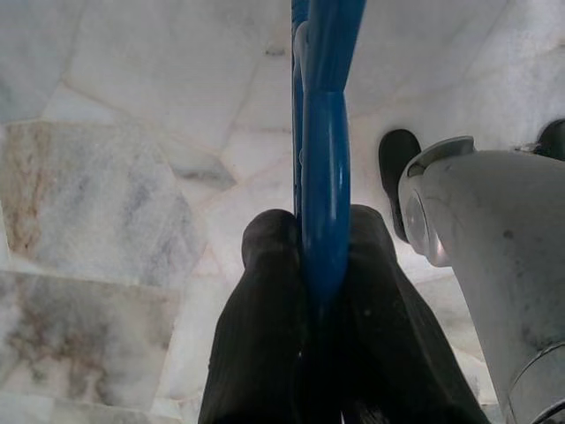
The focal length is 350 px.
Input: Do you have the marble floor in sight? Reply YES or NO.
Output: YES
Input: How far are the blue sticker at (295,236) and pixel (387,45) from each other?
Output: no blue sticker visible
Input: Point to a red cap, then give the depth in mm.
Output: no red cap in view
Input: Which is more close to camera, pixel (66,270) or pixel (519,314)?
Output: pixel (519,314)
